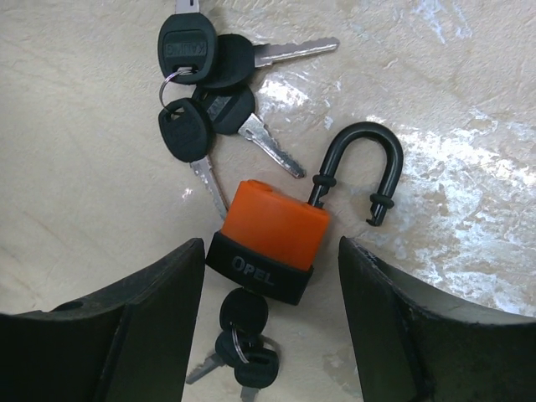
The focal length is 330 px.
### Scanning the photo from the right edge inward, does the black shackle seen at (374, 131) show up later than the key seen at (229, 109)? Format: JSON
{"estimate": "no"}

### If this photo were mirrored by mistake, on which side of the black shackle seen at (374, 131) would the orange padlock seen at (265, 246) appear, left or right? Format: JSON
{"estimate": "right"}

